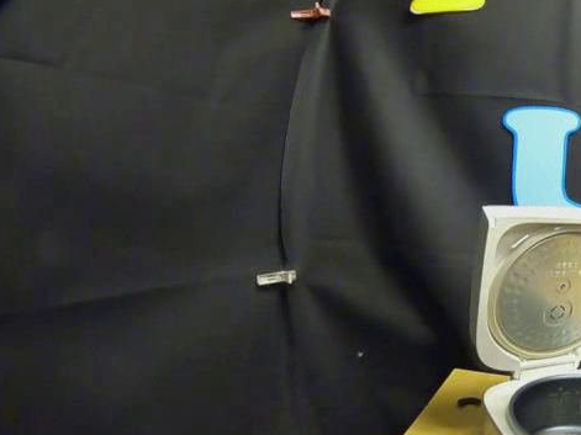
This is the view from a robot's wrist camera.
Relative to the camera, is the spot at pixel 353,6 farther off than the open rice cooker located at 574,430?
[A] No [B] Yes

B

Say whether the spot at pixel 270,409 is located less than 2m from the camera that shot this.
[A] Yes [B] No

A

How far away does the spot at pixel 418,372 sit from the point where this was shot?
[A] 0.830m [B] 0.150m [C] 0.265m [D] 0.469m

A

